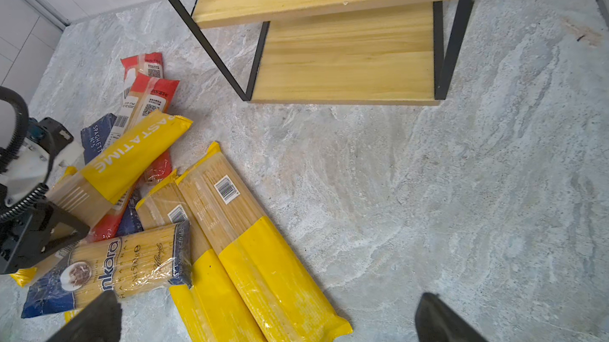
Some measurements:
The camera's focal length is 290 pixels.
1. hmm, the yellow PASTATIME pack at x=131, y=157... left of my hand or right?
left
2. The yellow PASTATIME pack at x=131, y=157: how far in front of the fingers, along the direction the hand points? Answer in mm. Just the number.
333
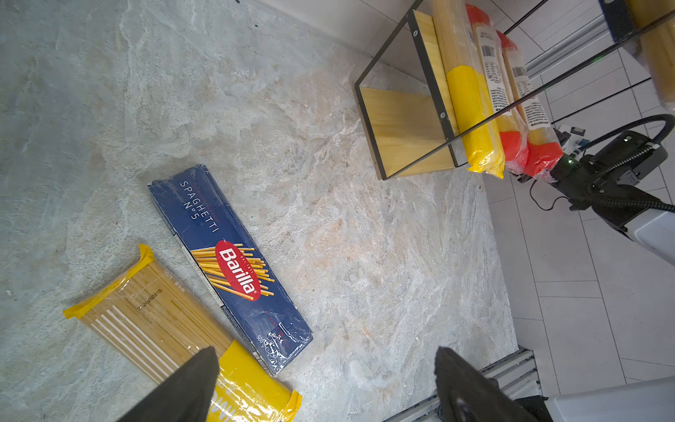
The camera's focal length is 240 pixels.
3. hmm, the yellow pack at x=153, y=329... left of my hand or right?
left
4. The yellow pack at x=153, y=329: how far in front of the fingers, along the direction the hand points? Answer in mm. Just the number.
117
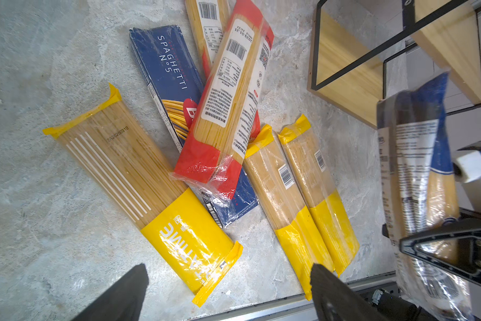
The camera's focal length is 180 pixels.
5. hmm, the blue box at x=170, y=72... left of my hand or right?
left
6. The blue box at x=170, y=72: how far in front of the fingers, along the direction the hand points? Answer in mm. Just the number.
198
